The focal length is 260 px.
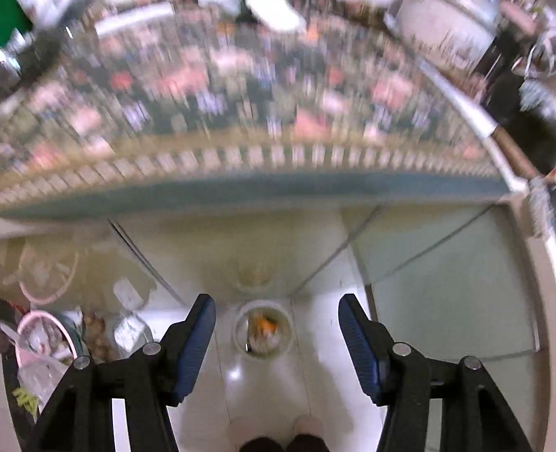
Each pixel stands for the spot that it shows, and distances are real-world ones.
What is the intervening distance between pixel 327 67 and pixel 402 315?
0.736m

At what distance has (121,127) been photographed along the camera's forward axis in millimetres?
180

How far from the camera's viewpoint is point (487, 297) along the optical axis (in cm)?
39.9

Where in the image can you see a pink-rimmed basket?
[43,335]

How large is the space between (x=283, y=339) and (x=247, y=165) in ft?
2.491

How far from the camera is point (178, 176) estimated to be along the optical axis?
0.181 meters

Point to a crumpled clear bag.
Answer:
(41,376)

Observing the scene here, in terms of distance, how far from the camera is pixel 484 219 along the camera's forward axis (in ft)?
1.343

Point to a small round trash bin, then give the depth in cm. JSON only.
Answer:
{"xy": [262, 332], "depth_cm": 78.1}

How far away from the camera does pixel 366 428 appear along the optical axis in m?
0.703

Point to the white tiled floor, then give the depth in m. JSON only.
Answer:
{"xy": [260, 387], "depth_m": 0.741}

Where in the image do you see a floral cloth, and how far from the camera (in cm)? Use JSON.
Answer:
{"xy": [236, 105], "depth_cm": 21.1}

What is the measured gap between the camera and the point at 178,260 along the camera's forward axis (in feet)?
1.252

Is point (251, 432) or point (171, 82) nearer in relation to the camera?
point (171, 82)

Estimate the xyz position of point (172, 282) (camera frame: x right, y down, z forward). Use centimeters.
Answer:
(-21.9, 11.6, 48.7)

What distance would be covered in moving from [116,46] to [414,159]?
432 millimetres

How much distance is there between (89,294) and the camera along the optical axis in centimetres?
48.4

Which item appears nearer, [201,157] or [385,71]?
[201,157]

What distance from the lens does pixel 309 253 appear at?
1.454 feet

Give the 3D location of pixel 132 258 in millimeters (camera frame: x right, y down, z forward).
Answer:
(-219, 47, 339)

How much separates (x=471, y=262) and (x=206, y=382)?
85.2cm

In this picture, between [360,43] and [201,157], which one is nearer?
[201,157]
